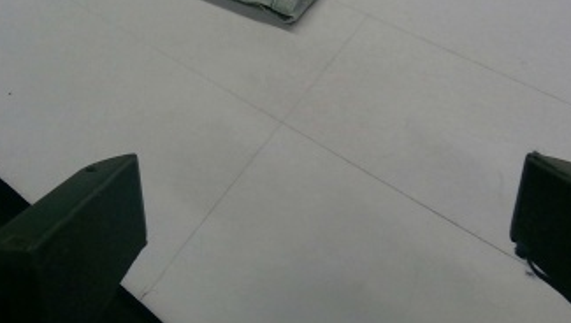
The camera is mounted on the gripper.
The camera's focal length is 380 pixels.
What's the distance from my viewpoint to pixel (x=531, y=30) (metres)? 0.219 metres
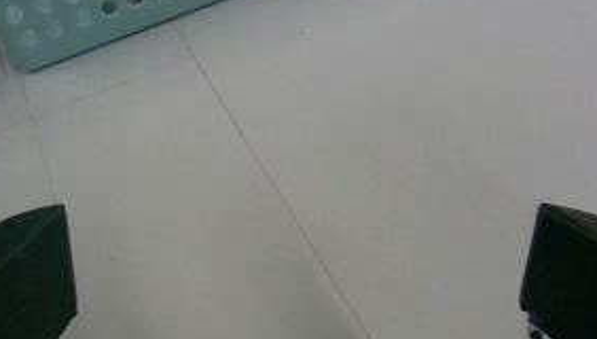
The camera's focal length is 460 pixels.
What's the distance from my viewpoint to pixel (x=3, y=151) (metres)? 0.214 metres
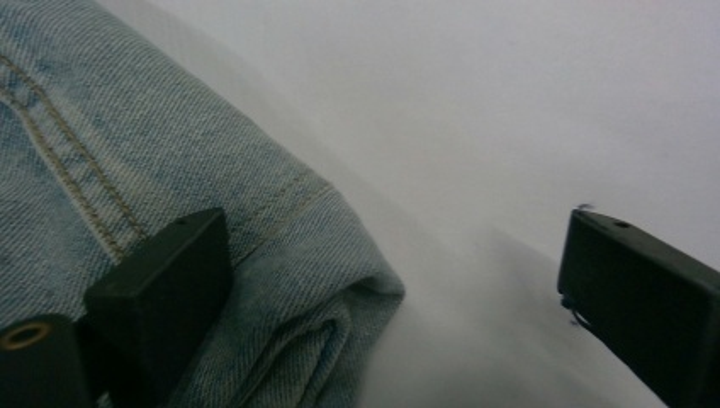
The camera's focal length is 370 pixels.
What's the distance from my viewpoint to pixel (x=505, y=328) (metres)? 0.102 metres
